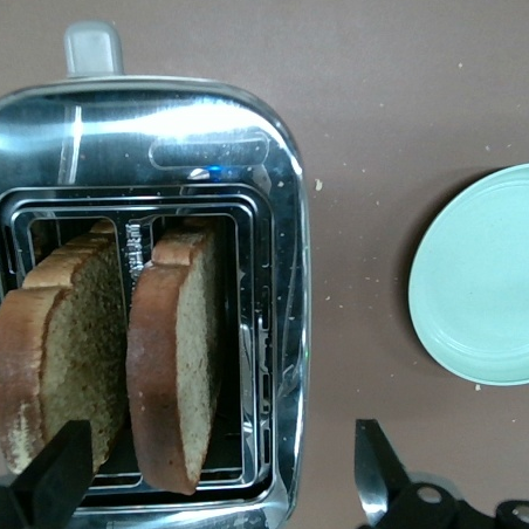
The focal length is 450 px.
**Question:** Going from the toaster at (138,153) to the slice at (177,297), what are the camera-frame left/right, up/down and forward/back distances? In centimeters, please.
**Answer:** Right by 1.8 cm / down by 5.7 cm / back by 1.3 cm.

**Question:** Relative position in the image: is the pale green plate at (515,292) right or left of the toaster?
**Answer:** Right.

**Question:** Using the pale green plate at (515,292) as the anchor, which vertical direction in the image is the toaster? Answer up or down.
**Answer:** Up.

**Question:** Does moving the pale green plate at (515,292) to where the toaster is mean moving it farther from the camera or closer to the camera?
**Answer:** Closer.

